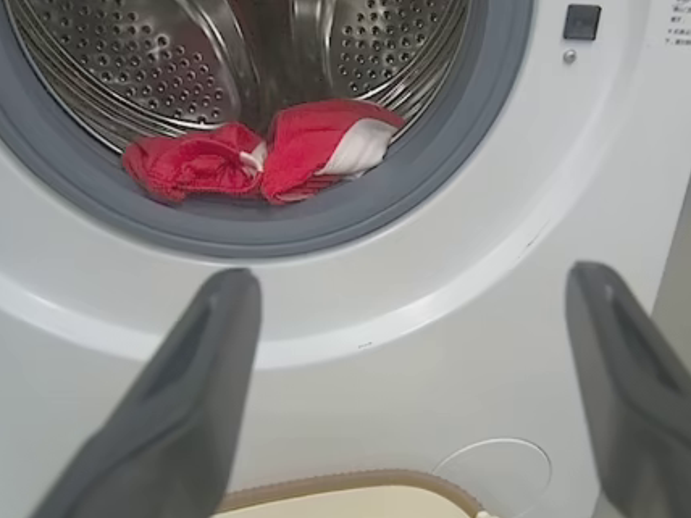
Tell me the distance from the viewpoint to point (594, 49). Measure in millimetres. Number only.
462

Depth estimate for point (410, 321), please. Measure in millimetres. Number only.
539

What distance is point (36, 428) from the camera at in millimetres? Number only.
546

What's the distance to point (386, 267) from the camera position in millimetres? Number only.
531

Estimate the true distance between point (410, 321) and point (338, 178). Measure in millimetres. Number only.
111

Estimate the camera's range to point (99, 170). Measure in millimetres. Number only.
477

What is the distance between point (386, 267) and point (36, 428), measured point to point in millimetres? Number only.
253

